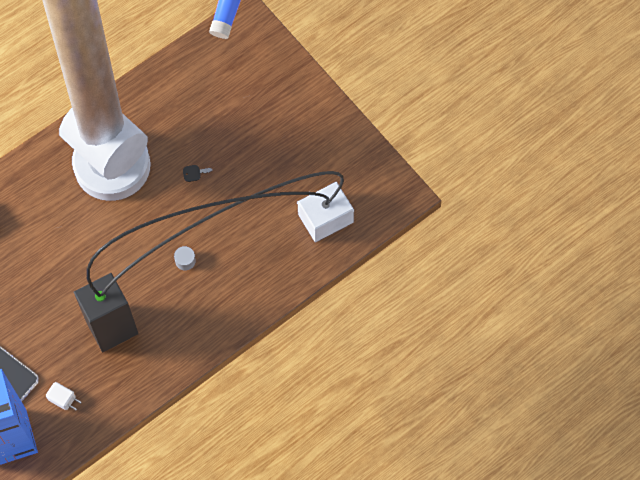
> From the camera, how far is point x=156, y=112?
2.69 meters.
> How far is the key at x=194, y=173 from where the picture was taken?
2.64 meters.
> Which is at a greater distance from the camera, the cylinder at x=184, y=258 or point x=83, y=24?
The cylinder at x=184, y=258.
